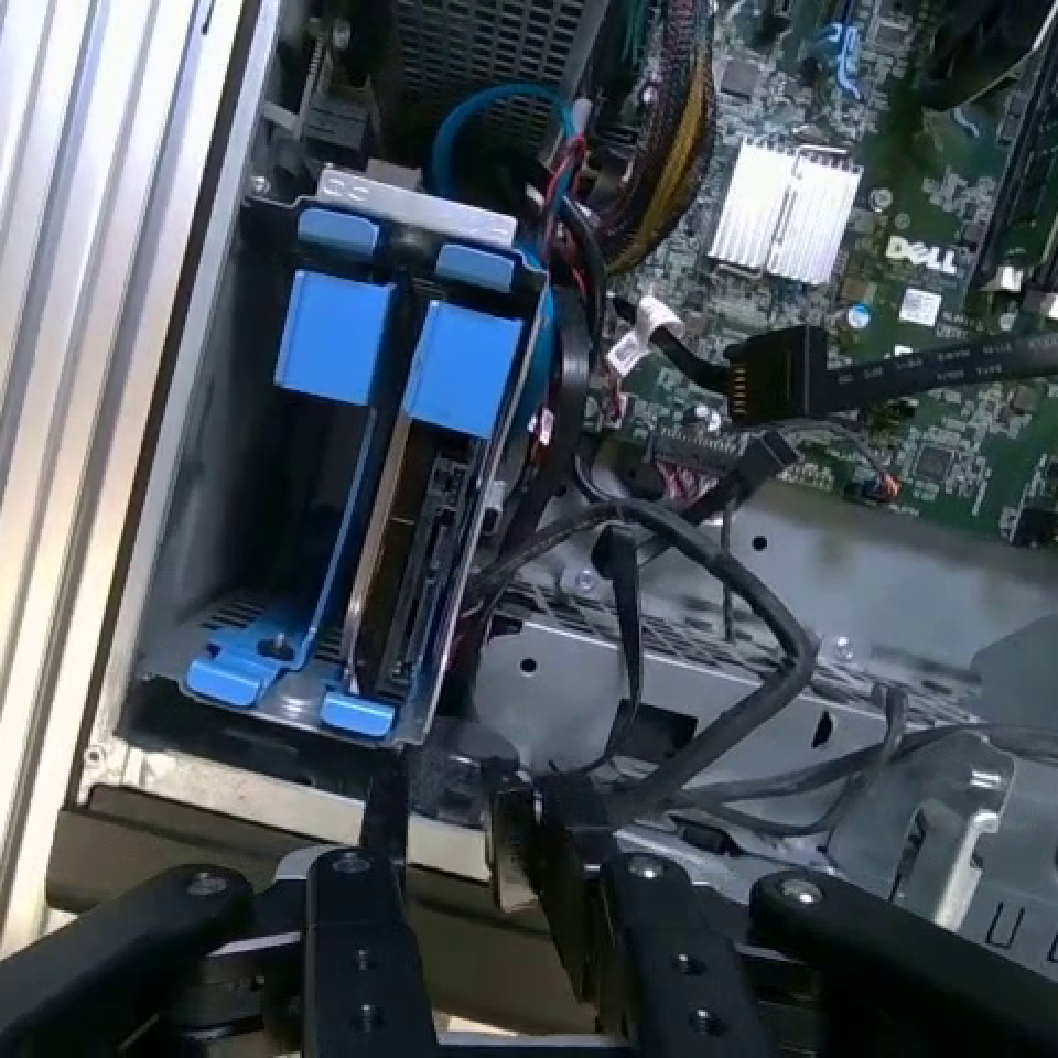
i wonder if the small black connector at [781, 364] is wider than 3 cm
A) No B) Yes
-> A) No
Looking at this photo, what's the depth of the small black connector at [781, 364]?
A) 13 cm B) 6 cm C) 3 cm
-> A) 13 cm
